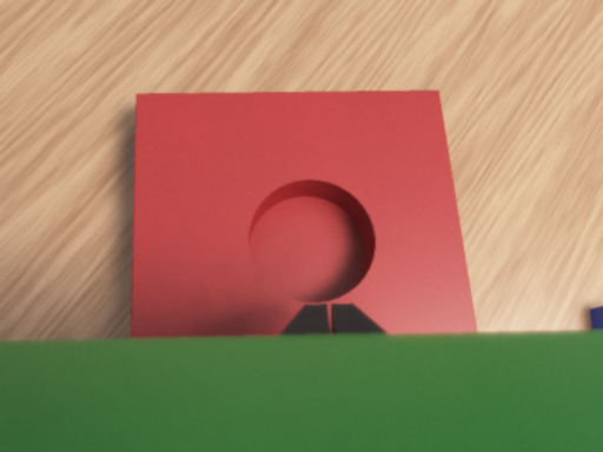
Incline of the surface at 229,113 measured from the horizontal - 0°
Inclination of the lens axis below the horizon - 72°
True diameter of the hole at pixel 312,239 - 1.7 in
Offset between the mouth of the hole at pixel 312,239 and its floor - 0.7 in
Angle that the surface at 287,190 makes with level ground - 89°
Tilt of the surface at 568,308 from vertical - 90°
